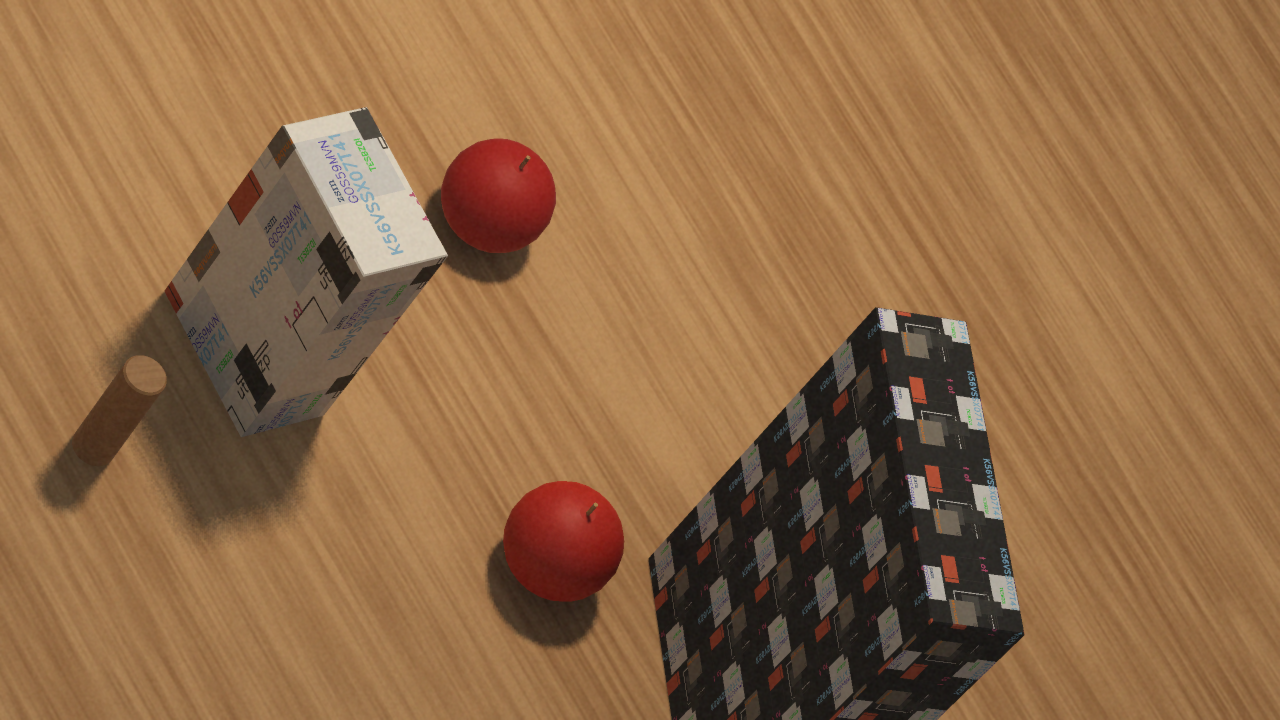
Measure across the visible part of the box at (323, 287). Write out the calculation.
Actual size ~ 11.1 cm
Endpoints: (223, 209), (385, 335)
Size in pixels = sqrt((385 - 223)**2 + (335 - 209)**2) = 205 px
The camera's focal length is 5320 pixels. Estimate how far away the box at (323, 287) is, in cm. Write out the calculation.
Distance = focal length * actual size / size in pixels = 5320 * 11.1 / 205 = 288.1 cm
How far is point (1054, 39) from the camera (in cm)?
336.3
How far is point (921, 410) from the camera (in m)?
2.77
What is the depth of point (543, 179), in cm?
302.6
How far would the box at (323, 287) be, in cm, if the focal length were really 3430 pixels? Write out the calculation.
Distance = focal length * actual size / size in pixels = 3430 * 11.1 / 205 = 185.7 cm
